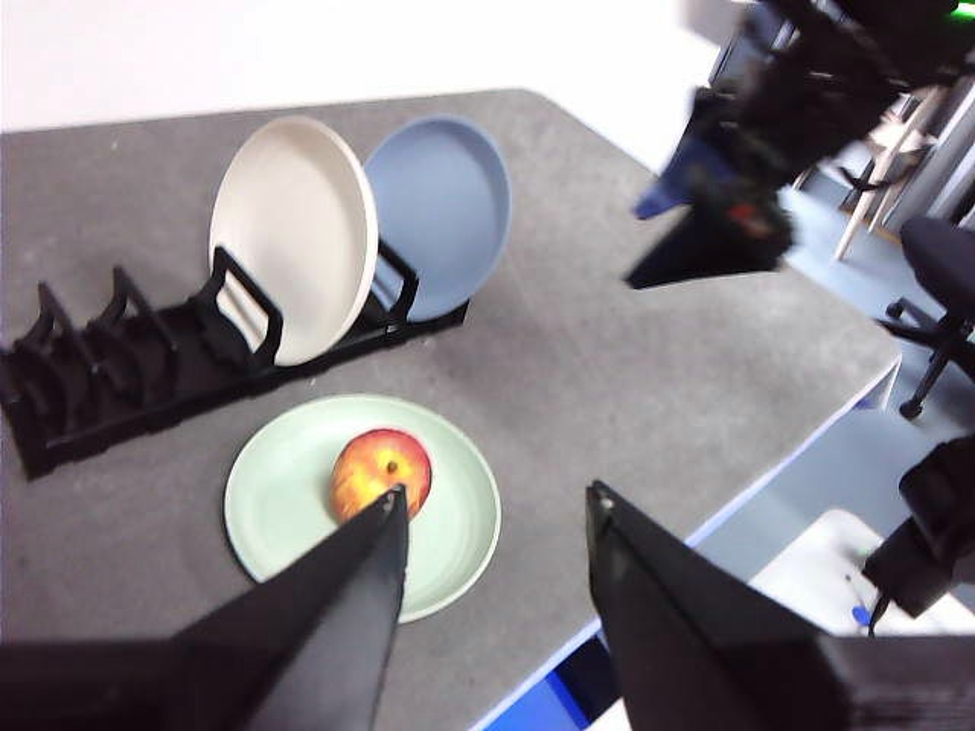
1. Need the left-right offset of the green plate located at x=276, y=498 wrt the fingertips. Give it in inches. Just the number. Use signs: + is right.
-6.5
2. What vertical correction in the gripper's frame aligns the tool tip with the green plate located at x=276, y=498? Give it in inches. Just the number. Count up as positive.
-7.9
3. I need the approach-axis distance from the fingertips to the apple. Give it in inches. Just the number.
13.4
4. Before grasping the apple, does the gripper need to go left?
yes
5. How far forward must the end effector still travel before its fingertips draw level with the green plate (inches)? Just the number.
13.5
